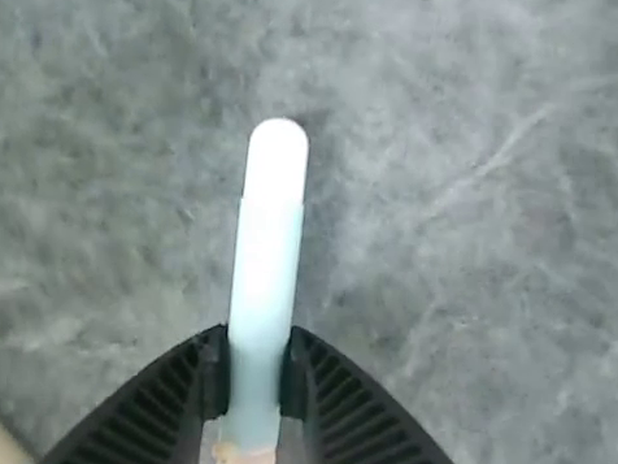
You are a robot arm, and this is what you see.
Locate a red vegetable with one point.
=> I can't tell, because I don't see any red vegetable.
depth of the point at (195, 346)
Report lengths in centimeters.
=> 11.6 cm from the camera.
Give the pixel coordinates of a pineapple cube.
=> I can't tell, because I don't see any pineapple cube.
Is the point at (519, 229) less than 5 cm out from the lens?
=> No.
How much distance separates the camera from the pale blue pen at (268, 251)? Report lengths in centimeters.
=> I'd say 11.5 cm.
